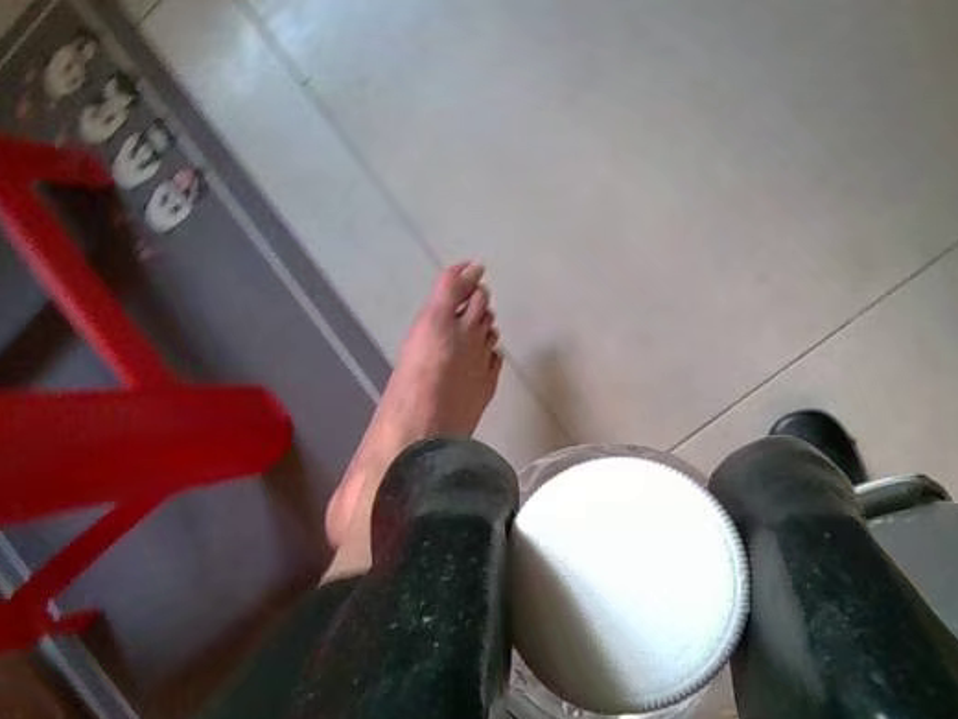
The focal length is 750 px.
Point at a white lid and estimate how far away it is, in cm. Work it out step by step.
Location: (627, 557)
Endpoints: (630, 458), (630, 712)
Span in the image = 712 − 458 = 254 px
Physical span ≈ 2.7 cm
Distance = focal length × physical span ÷ span in the image = 750 × 2.7 ÷ 254 = 8.0 cm
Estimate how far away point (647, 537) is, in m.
0.081
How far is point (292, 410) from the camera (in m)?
0.674
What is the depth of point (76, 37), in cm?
66.7
